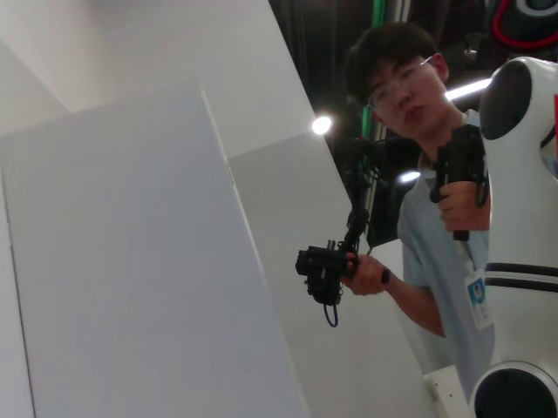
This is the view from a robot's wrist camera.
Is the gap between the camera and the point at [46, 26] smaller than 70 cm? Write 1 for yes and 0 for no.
0
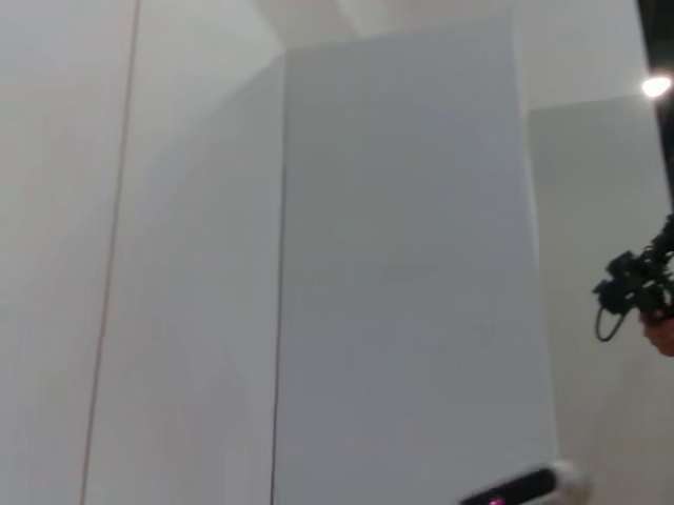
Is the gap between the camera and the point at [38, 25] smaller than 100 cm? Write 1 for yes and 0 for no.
1
